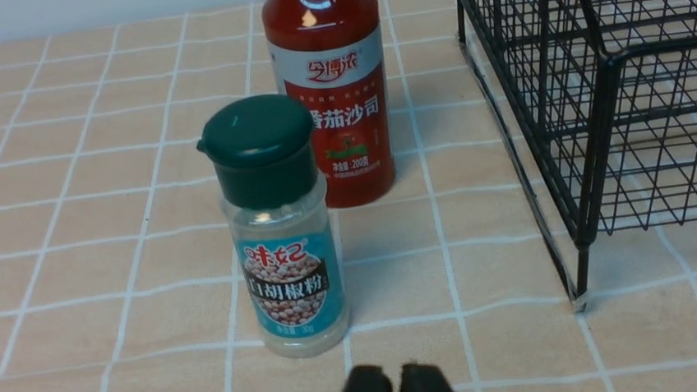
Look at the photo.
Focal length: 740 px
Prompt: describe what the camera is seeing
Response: A green-capped seasoning shaker and a red sauce bottle stand on a beige tiled surface beside a black wire mesh basket, with dark gripper tips at the bottom edge.

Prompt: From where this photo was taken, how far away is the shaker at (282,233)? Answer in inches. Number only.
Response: 10.0

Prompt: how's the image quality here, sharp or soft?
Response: a bit soft, evenly lit

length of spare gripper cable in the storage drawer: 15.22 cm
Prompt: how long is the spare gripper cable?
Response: 15.22 cm

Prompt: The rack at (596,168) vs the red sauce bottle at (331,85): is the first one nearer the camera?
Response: yes

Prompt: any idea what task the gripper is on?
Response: probably picking up or sorting condiments

